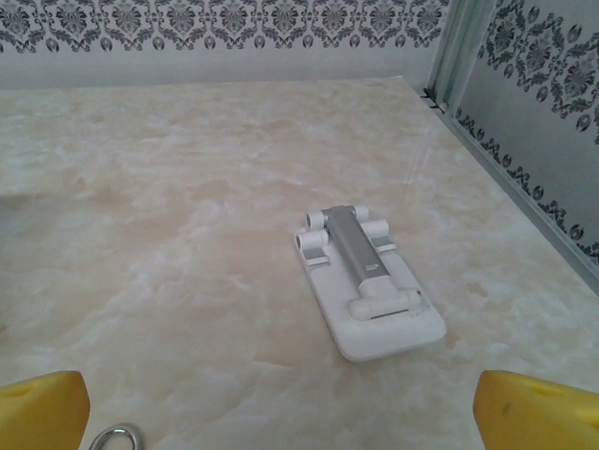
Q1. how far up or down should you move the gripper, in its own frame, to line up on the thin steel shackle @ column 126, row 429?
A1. down: 9.3 cm

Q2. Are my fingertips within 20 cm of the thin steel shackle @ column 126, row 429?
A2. yes

